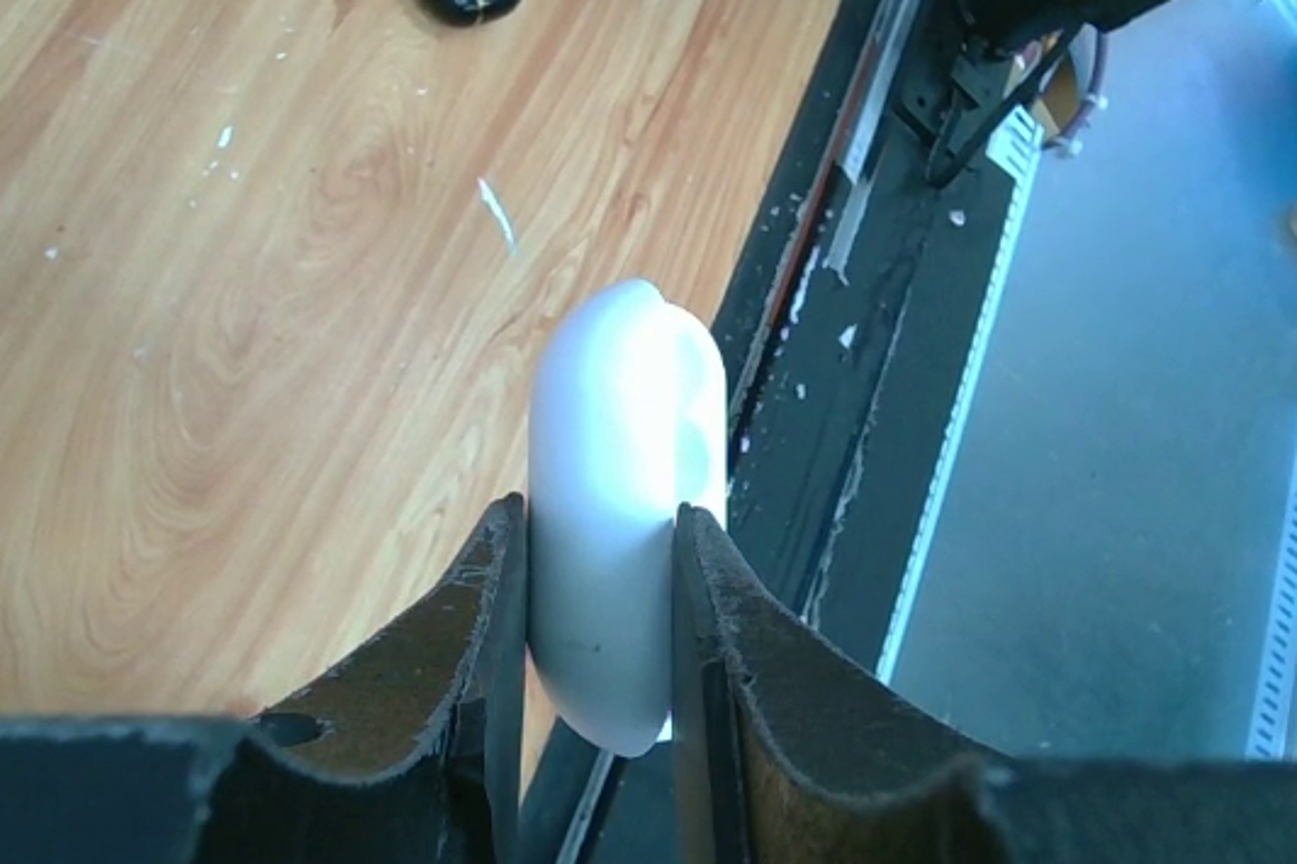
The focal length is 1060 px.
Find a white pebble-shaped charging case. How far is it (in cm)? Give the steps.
Pixel: (629, 390)
Edge pixels: (623, 755), (631, 281)
Size in the image = √((631 − 623)² + (755 − 281)²) = 474 px
True size ≈ 6.7 cm
Distance = focal length × true size / size in the image = 1060 × 6.7 / 474 = 15.0 cm
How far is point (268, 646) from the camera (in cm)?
35.7
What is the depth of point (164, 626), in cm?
34.0
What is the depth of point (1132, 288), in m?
0.663
